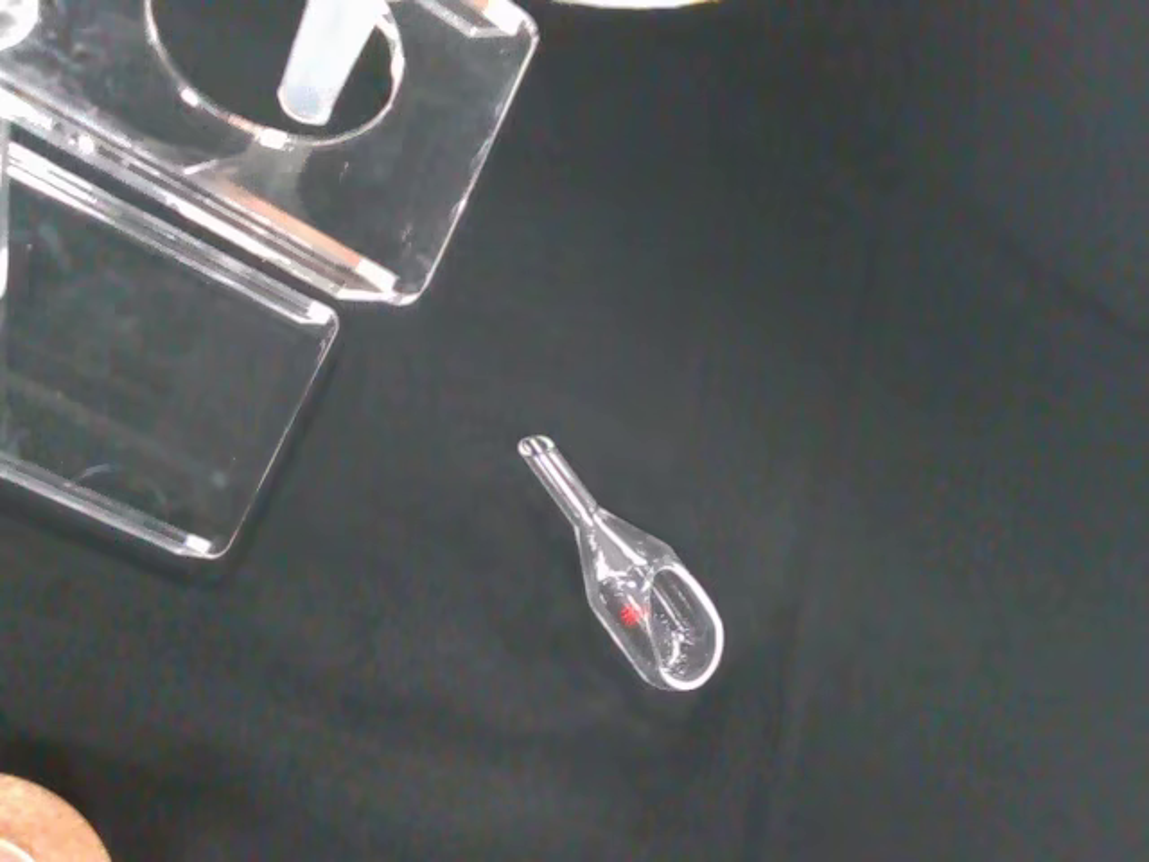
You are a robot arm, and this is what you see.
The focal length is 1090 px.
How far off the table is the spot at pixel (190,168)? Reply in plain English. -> Relative to the table, the height of the spot at pixel (190,168) is 17.5 cm.
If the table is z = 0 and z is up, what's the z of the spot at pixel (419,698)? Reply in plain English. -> The spot at pixel (419,698) is 0.0 cm above the table.
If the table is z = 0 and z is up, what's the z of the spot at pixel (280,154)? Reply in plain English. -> Measured up from the table, the spot at pixel (280,154) is at 17.9 cm.
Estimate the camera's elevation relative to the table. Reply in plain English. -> The lens's height over the table is 35.2 cm.
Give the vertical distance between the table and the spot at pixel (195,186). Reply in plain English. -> Measured up from the table, the spot at pixel (195,186) is at 17.4 cm.
